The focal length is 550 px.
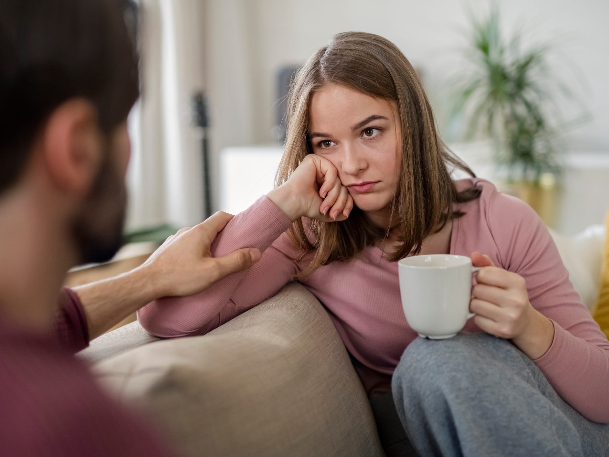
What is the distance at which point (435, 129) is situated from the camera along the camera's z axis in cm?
112

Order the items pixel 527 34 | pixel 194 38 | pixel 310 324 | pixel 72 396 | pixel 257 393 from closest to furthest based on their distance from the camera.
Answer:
1. pixel 72 396
2. pixel 257 393
3. pixel 310 324
4. pixel 527 34
5. pixel 194 38

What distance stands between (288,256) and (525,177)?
1.95 m

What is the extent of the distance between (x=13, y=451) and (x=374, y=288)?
0.82 m

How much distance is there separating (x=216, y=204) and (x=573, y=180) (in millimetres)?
2421

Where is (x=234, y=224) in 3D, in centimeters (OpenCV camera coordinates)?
(-13, -1, 101)

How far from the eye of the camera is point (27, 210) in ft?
1.51

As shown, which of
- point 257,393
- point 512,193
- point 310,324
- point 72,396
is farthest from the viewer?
point 512,193

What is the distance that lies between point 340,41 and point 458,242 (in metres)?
0.47

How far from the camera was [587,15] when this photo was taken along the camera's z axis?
9.77ft

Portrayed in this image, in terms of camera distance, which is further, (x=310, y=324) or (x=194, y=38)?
(x=194, y=38)

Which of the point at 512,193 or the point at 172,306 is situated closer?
the point at 172,306

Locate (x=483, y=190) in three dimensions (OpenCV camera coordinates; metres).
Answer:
(0.37, -0.08, 1.14)

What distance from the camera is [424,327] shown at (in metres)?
0.76

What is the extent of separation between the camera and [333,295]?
112cm

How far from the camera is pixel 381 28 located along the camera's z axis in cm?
358

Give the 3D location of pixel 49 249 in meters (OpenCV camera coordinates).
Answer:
(-0.23, 0.02, 0.48)

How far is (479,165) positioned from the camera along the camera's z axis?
2.81 meters

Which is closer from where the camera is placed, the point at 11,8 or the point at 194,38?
the point at 11,8

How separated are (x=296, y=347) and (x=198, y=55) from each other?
340 cm

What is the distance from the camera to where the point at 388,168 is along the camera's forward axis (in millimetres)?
1046

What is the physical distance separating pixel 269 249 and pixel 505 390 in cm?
55

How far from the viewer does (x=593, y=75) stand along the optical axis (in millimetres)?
2987
